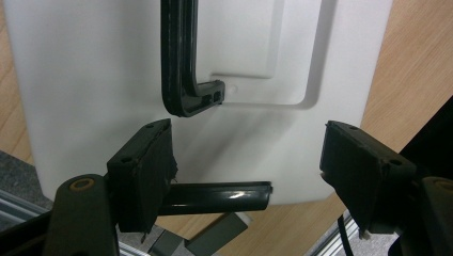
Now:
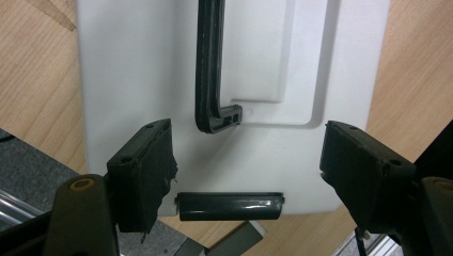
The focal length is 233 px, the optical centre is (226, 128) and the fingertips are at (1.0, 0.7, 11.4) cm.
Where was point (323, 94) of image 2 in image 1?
[319, 69]
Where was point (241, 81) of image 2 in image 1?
[223, 50]
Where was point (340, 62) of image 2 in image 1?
[341, 31]
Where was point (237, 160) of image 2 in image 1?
[220, 146]
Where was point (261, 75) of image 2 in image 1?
[247, 43]
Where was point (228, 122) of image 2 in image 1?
[208, 101]
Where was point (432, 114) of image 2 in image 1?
[430, 93]
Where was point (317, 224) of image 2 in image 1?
[305, 210]
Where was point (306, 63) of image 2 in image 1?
[301, 31]
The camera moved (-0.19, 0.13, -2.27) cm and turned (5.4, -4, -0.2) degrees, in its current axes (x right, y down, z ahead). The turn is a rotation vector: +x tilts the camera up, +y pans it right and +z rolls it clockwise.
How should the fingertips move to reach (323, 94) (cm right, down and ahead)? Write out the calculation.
Match in image 1: (319, 69)
Lens distortion: small
With the camera's turn undone = (319, 69) rotated by (-5.4, 4, 0.2) degrees = (337, 91)
Shift in x = 337 − 323 = 14 px
Pixels from centre = 337 − 226 = 111 px
Depth = (focal length × move right − pixels from centre × move ahead) ÷ shift = (233 × (-0.19) − 111 × (-2.27)) ÷ 14 = (-44.27 − (-251.97)) ÷ 14 = 207.7 ÷ 14 = 14.8 cm
Right of the camera = (x − centre x) × depth ÷ focal length = (323 − 226) × 14.8 ÷ 233 = 6.2 cm
Down from the camera = (y − centre y) × depth ÷ focal length = (94 − 128) × 14.8 ÷ 233 = -2.2 cm
From the fingertips = (right, down, depth) − fingertips = (6.2, -2.2, 14.8) − (1.0, 0.7, 11.4) = (5.2, -2.9, 3.4) cm
Is that point where the fingertips would close? no
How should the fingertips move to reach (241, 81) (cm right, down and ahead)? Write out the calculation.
Match in image 1: (223, 50)
Lens distortion: small
With the camera's turn undone = (223, 50) rotated by (-5.4, 4, 0.2) degrees = (239, 74)
Shift in y = 74 − 81 = -7 px, too small to triangulate
Depth ≈ 13.7 cm
Right of the camera = (x − centre x) × depth ÷ focal length = (241 − 226) × 13.7 ÷ 233 = 0.9 cm
Down from the camera = (y − centre y) × depth ÷ focal length = (81 − 128) × 13.7 ÷ 233 = -2.8 cm
From the fingertips = (right, down, depth) − fingertips = (0.9, -2.8, 13.7) − (1.0, 0.7, 11.4) = (-0.1, -3.5, 2.3) cm
Is that point where the fingertips would close? no
